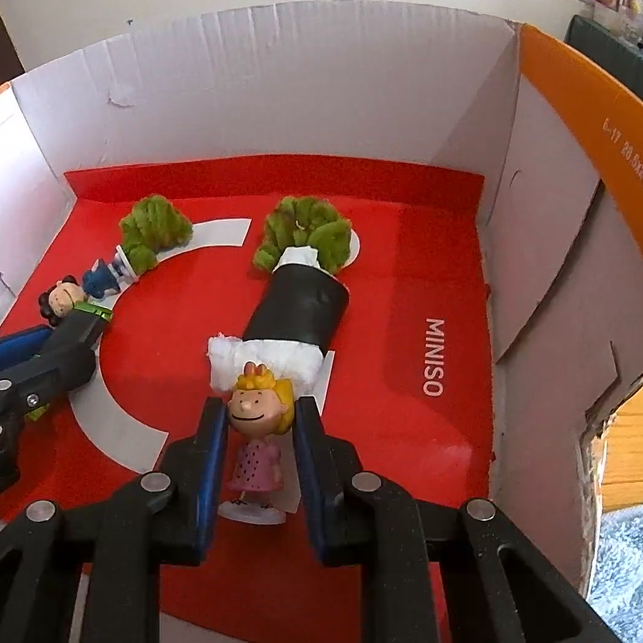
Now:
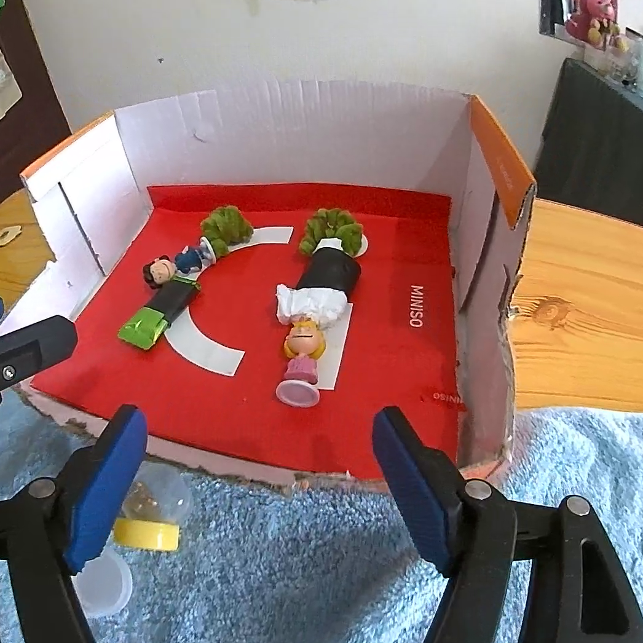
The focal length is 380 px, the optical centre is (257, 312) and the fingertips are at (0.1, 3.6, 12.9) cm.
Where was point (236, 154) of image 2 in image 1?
[168, 121]
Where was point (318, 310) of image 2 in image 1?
[274, 375]
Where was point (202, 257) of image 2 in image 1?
[119, 274]
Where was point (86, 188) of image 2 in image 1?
out of view
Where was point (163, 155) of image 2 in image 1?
[76, 131]
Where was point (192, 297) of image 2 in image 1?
[103, 338]
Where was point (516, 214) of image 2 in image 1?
out of view
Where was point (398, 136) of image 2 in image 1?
[403, 84]
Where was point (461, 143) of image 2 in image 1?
[502, 94]
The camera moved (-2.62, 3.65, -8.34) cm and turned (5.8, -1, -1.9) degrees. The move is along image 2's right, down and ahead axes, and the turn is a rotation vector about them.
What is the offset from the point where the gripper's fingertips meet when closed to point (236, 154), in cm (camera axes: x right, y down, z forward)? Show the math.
Match in image 1: (168, 121)
Lens distortion: too large to triangulate
Estimated depth ≈ 27.5 cm
Right of the camera ≈ -1.6 cm
Down from the camera ≈ -12.2 cm
From the fingertips = (right, down, depth) - fingertips = (-1.6, -12.2, 27.5) - (0.1, 3.6, 12.9) = (-1.7, -15.8, 14.6) cm
Between the fingers? no
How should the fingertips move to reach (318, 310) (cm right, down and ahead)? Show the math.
Match in image 1: (274, 375)
Lens distortion: small
With the camera's turn undone = (274, 375) rotated by (-5.8, 1, 1.9) degrees = (278, 416)
Shift in y = 416 - 310 = 106 px
Pixels from centre = 416 - 312 = 104 px
Depth = (focal length · move down - pixels from centre · move ahead) / shift = (380 · 3.65 - 104 · (-8.34)) / 106 = (1387 - (-867.36)) / 106 = 2254.36 / 106 = 21.3 cm
Right of the camera = (x - centre x) · depth / focal length = (318 - 257) · 21.3 / 380 = 3.4 cm
Down from the camera = (y - centre y) · depth / focal length = (310 - 312) · 21.3 / 380 = -0.1 cm
From the fingertips = (right, down, depth) - fingertips = (3.4, -0.1, 21.3) - (0.1, 3.6, 12.9) = (3.3, -3.7, 8.4) cm
Between the fingers? no
